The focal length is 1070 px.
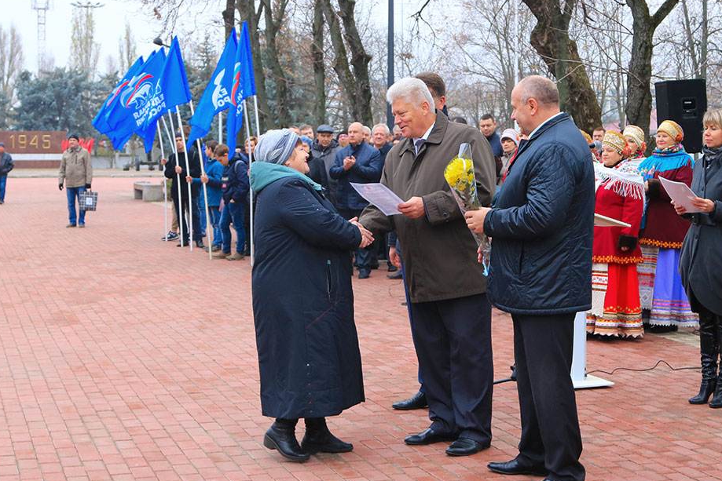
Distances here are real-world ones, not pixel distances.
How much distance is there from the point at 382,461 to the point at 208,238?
1118cm

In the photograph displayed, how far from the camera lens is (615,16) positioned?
23.5m

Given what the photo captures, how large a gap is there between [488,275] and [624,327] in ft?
15.1

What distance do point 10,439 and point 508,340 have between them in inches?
194

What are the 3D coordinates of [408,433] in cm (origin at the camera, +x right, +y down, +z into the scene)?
(29, 121, 670)

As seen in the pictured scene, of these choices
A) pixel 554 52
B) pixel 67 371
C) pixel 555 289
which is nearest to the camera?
pixel 555 289

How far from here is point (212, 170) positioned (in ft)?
58.7

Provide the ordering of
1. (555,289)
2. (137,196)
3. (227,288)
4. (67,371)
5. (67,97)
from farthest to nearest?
1. (67,97)
2. (137,196)
3. (227,288)
4. (67,371)
5. (555,289)

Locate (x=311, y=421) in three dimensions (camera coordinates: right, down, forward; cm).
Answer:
(-29, 105, 619)

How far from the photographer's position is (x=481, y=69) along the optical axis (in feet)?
155

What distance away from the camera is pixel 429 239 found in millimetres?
6190

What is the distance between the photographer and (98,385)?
809 centimetres

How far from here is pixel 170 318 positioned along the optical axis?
37.1 ft

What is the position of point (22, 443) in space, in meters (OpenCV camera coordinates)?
(-2.06, 1.24, 6.50)

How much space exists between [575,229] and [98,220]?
20651 millimetres

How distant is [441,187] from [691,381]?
126 inches

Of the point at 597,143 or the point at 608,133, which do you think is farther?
the point at 597,143

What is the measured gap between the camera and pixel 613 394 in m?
7.76

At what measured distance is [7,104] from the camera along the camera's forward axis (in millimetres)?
73106

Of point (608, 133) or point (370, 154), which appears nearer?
point (608, 133)

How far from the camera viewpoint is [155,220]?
2516 cm

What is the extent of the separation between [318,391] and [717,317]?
3007 millimetres

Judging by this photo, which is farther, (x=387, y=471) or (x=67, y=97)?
(x=67, y=97)
